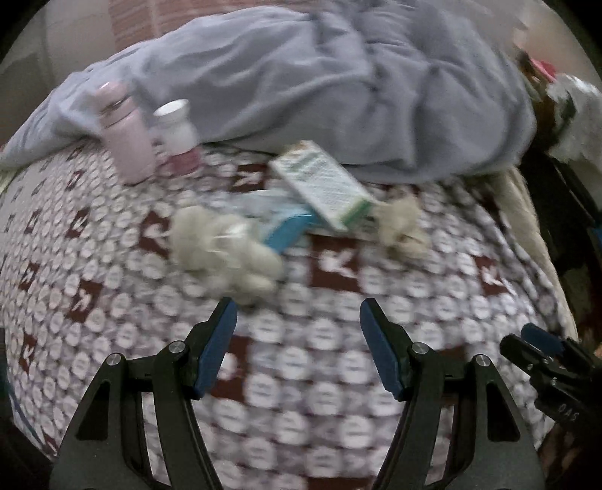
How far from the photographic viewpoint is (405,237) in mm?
202

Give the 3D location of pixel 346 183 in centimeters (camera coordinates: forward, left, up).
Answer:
(22.4, -4.9, 6.4)

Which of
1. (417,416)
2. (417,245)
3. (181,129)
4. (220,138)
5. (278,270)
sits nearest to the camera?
(417,416)

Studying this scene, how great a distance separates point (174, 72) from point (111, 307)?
33.8cm

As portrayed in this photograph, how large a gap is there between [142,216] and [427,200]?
0.353 m

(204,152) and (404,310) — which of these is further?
(204,152)

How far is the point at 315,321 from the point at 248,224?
98 mm

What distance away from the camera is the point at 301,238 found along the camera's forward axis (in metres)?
0.237

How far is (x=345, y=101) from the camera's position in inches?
8.37

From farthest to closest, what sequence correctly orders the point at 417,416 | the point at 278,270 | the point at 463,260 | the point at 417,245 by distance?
the point at 463,260, the point at 417,245, the point at 278,270, the point at 417,416

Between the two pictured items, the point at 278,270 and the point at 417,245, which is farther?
the point at 417,245

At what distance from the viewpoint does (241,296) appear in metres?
0.191

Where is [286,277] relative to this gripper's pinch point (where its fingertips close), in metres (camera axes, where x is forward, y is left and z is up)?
(0.081, 0.010, 0.007)

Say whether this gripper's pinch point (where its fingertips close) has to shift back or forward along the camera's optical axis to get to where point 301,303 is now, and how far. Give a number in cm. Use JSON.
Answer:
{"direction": "forward", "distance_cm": 6.9}

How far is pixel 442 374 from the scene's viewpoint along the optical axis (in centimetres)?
5.8

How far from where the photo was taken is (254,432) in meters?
0.134

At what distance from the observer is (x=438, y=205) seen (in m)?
0.254

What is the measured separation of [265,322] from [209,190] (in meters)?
0.186

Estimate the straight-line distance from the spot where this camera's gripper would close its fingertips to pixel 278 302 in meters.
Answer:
0.072

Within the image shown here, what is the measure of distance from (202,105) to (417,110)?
0.932 ft

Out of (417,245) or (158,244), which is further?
(158,244)

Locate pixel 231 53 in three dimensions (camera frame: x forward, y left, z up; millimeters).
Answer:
(211, 85, 247)

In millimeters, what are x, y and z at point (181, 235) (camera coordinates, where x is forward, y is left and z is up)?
(190, 104, 11)

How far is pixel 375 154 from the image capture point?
0.805 ft

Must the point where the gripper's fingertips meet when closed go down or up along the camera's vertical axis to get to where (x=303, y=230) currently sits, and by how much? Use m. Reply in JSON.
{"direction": "up", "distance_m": 0.051}

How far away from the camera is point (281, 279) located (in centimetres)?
21.1
